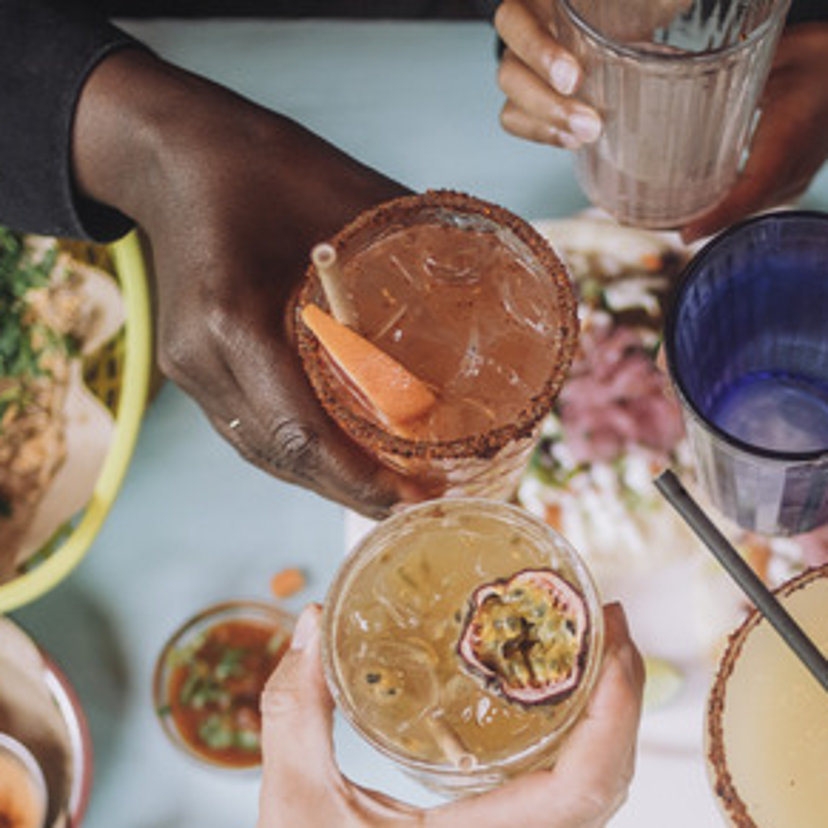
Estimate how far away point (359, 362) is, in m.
0.56
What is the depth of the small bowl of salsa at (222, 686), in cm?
74.7
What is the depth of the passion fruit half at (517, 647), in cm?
57.7
